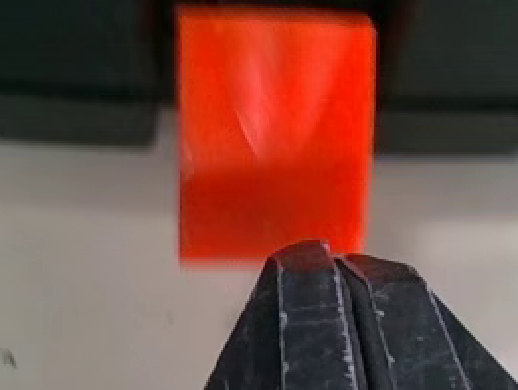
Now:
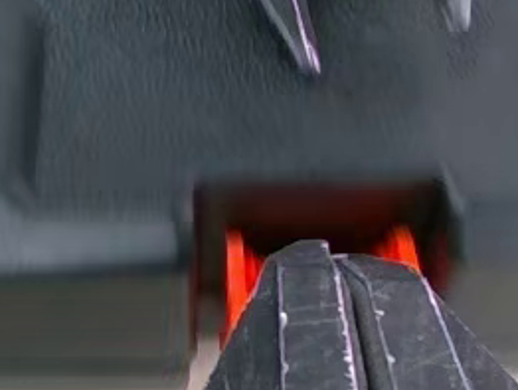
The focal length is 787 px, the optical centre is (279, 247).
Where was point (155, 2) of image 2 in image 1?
out of view
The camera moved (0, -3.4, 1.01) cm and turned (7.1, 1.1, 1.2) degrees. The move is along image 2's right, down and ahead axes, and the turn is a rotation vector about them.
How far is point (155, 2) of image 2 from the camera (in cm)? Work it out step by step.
Match in image 1: out of view, so can't triangulate
Estimated depth ≈ 11.8 cm
